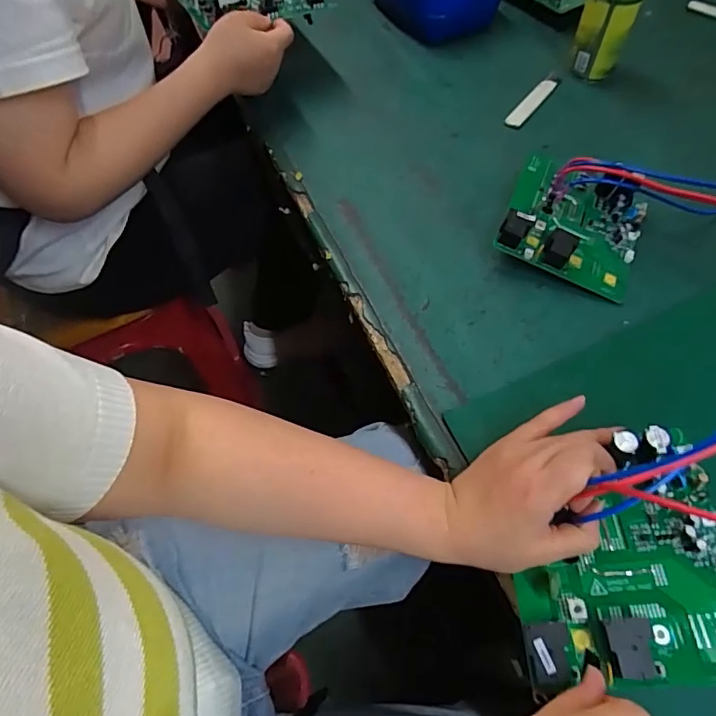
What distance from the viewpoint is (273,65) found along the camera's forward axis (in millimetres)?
562

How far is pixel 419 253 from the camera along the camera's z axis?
523 millimetres

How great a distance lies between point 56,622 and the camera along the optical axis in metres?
0.201

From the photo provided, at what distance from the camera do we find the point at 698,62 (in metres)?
0.655

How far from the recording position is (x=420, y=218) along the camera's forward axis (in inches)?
21.54

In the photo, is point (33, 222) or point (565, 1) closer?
point (33, 222)

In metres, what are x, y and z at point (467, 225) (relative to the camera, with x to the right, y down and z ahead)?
(0.121, -0.144, 0.534)

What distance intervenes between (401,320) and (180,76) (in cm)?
36.5

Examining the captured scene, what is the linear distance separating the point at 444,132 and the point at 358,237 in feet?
0.682

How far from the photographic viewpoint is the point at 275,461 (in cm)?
33.7

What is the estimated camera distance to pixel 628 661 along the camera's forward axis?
11.53 inches

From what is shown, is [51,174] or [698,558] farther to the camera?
[51,174]

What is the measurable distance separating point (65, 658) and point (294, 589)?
27.0 centimetres

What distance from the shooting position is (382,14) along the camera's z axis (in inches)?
29.93

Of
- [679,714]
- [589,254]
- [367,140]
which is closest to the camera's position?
[679,714]

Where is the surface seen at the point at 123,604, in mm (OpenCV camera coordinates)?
(-103, 108, 229)

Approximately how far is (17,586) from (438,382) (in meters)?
0.325

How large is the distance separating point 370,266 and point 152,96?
0.301 metres

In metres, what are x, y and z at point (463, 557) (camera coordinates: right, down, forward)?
(0.073, 0.136, 0.344)

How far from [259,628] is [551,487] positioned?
0.296 meters

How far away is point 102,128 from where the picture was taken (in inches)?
20.42

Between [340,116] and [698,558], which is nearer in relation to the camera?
[698,558]

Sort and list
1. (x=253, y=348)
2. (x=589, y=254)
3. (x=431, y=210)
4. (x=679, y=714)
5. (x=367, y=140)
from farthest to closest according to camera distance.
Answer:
(x=253, y=348) > (x=367, y=140) > (x=431, y=210) > (x=589, y=254) > (x=679, y=714)
